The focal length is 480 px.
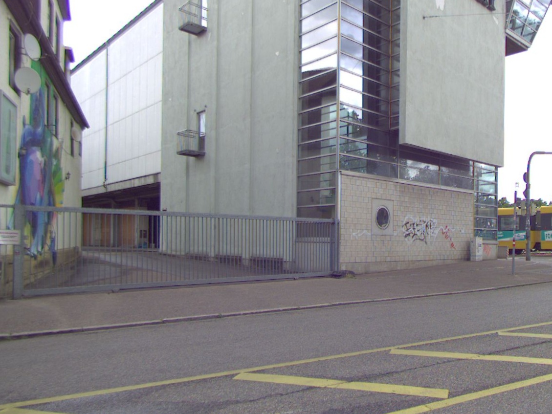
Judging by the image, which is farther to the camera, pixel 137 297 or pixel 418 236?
pixel 418 236

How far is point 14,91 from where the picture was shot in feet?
43.8

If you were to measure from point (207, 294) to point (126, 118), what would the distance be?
28.4 m

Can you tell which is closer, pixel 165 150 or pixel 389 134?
pixel 389 134

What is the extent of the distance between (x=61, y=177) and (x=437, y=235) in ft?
52.3

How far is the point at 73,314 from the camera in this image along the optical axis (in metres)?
9.37

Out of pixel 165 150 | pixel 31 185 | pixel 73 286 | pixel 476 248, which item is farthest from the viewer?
pixel 165 150

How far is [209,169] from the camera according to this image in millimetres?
24333

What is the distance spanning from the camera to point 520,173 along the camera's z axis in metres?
24.8

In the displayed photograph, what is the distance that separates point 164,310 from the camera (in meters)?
9.66

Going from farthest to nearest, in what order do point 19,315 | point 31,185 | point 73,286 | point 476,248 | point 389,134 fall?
point 476,248, point 389,134, point 31,185, point 73,286, point 19,315

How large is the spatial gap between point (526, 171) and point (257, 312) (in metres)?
21.3

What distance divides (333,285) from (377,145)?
8575 mm

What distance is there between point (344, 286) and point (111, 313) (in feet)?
20.5

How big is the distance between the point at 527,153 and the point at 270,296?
2020 cm

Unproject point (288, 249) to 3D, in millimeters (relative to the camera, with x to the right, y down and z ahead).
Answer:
(541, 1601, 18972)

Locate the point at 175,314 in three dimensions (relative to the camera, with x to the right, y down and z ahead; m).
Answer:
(-1.85, 1.92, 9.22)

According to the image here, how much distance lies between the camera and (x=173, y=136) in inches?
1087

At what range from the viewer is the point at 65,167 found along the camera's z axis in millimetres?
21635

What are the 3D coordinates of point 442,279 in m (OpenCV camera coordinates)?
(5.18, 2.16, 14.36)

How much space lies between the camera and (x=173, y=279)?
1338cm

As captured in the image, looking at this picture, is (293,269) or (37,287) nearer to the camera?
(37,287)

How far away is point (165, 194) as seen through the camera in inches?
1110
